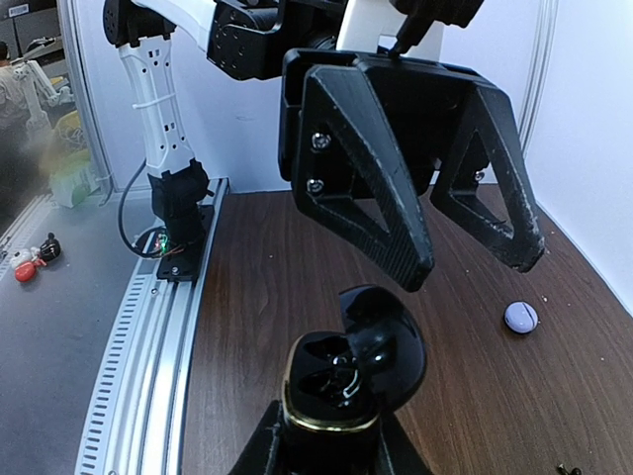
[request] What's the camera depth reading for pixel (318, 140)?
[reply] 121 mm
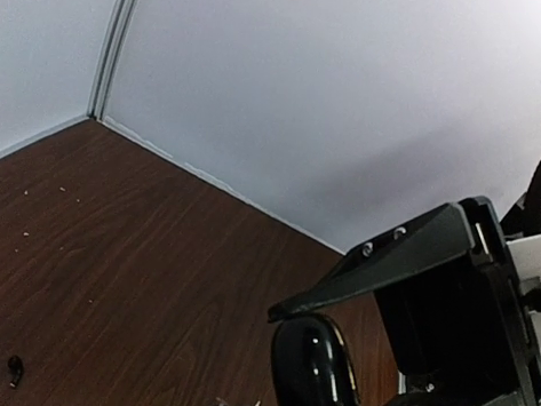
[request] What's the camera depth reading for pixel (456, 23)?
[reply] 533 mm
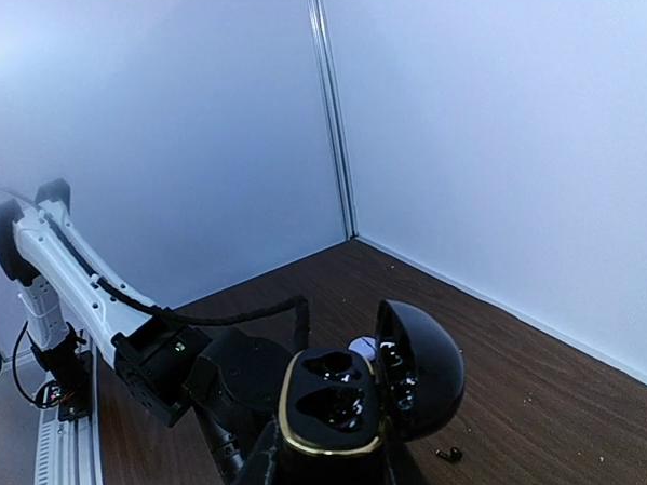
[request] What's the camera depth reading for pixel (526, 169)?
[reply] 512 mm
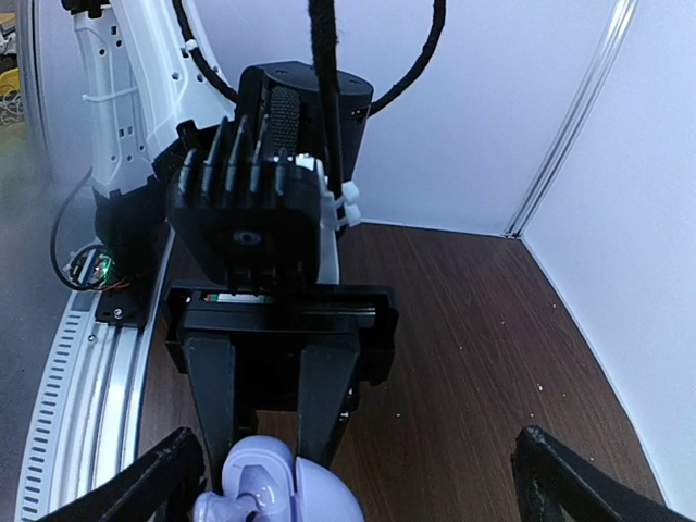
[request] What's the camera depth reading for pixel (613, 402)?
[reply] 483 mm
